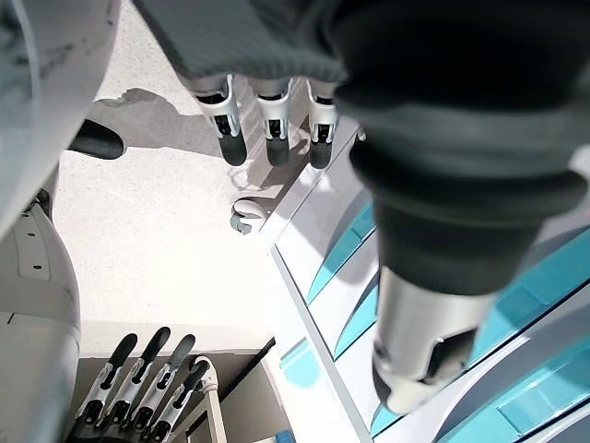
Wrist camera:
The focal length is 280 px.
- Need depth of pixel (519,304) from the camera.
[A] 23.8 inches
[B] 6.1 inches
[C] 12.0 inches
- C
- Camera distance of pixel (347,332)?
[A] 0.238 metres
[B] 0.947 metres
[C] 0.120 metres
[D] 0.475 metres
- D
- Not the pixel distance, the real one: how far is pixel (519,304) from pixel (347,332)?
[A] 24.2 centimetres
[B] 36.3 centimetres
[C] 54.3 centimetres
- A
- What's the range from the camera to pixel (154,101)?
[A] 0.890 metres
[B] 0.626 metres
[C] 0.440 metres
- B
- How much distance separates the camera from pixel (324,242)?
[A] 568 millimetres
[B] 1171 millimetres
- A
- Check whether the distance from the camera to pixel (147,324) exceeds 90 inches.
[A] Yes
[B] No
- B
